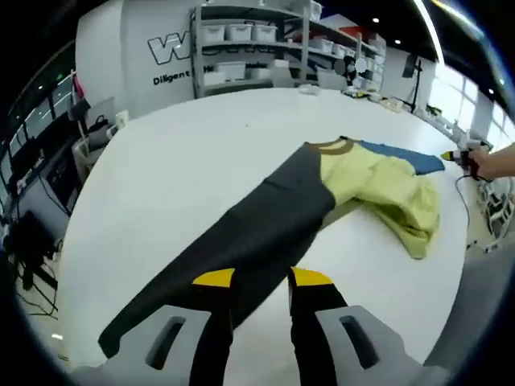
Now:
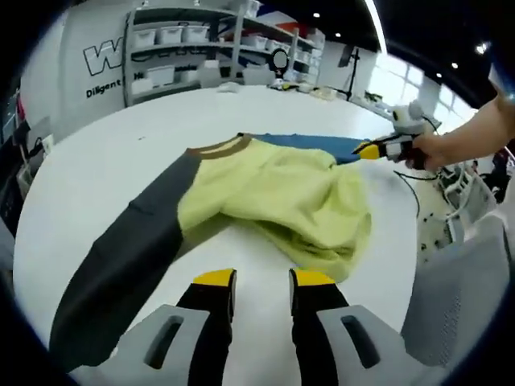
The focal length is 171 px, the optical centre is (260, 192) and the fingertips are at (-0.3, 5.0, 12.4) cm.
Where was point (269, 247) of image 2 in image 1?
[384, 227]
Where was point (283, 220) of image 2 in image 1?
[401, 206]
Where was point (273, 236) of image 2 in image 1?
[388, 219]
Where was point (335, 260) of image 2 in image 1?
[423, 239]
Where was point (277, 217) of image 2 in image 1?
[399, 203]
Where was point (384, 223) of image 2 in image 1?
[446, 224]
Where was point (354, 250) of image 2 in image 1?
[431, 236]
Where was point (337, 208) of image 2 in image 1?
[421, 206]
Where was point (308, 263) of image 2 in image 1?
[408, 240]
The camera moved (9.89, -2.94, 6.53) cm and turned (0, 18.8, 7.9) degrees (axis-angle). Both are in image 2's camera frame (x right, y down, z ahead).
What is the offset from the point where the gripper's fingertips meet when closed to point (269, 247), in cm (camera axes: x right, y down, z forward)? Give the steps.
In image 1: (384, 227)
Lens distortion: too large to triangulate
Depth ≈ 17.4 cm
Right of the camera ≈ 1.0 cm
Down from the camera ≈ 5.8 cm
Offset = (right, down, depth) - fingertips = (1.0, 5.8, 17.4) - (-0.3, 5.0, 12.4) = (1.3, 0.8, 5.0) cm
Between the fingers? no
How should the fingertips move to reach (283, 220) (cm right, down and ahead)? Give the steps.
In image 1: (401, 206)
Lens distortion: too large to triangulate
Depth ≈ 15.1 cm
Right of the camera = (x - centre x) * depth / focal length = (283 - 260) * 15.1 / 171 = 2.0 cm
Down from the camera = (y - centre y) * depth / focal length = (220 - 192) * 15.1 / 171 = 2.5 cm
Offset = (right, down, depth) - fingertips = (2.0, 2.5, 15.1) - (-0.3, 5.0, 12.4) = (2.3, -2.5, 2.7) cm
Between the fingers? no
